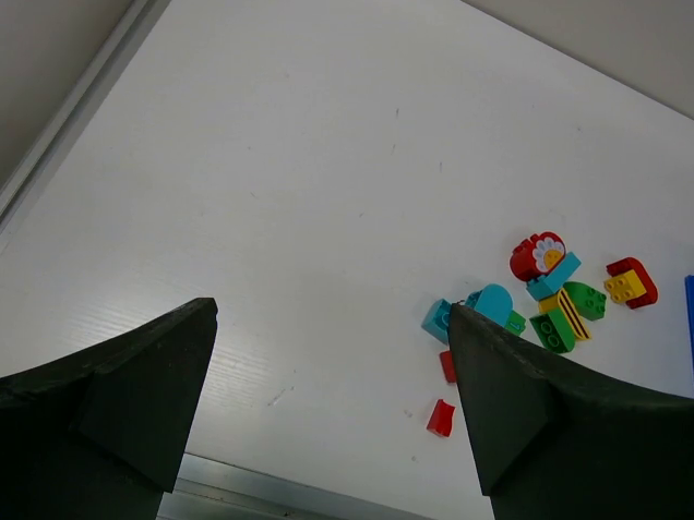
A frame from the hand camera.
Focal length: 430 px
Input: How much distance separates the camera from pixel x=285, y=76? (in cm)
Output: 50.6 centimetres
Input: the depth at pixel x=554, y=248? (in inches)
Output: 19.6 inches
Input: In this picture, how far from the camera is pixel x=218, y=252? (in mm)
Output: 411 millimetres
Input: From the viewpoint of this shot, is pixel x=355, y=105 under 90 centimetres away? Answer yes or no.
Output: yes
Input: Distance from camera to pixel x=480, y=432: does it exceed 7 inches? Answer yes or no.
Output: no
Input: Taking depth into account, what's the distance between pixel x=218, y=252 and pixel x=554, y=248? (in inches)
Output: 14.8 inches
